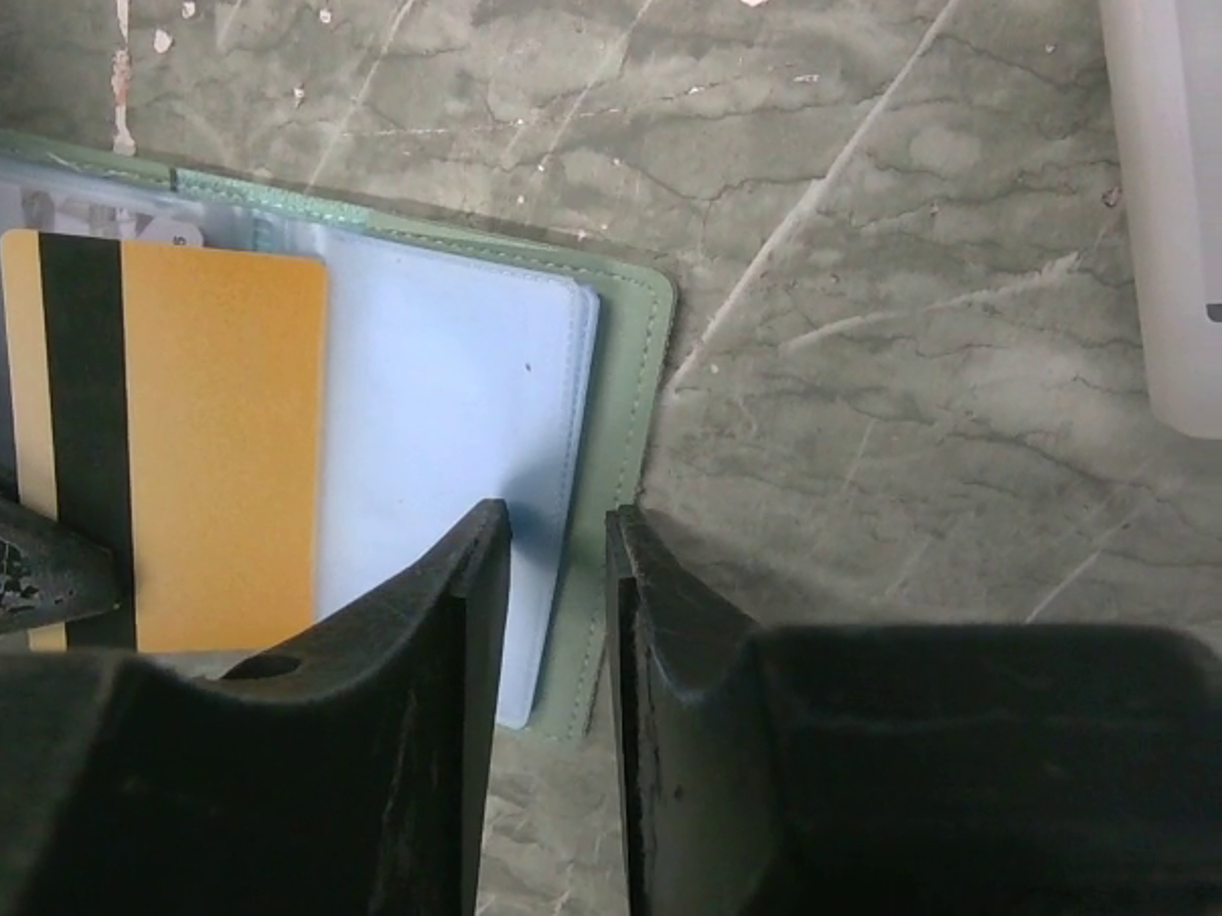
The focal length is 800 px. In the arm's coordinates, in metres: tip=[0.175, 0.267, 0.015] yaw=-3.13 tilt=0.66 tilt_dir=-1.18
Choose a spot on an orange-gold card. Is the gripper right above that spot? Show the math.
Orange-gold card: pixel (165, 363)
Where the gripper would land: (575, 510)
Offset right in the image ≈ -0.076 m
Offset up in the image ≈ 0.028 m
Image right, in the arm's axes = (cos(yaw), sin(yaw)) = (cos(-3.13), sin(-3.13)) = (-1.000, -0.012)
Image up, in the arm's axes = (-sin(yaw), cos(yaw)) = (0.012, -1.000)
Move = offset right × image right + offset up × image up = -0.076 × (-1.000, -0.012) + 0.028 × (0.012, -1.000) = (0.076, -0.027) m
Target = tip + move = (0.175, 0.267) + (0.076, -0.027) = (0.251, 0.240) m
Distance to move = √(0.076² + (-0.027)²) = 0.081 m
Lined up (within 0.02 m)? 0.081 ≥ 0.02, so no
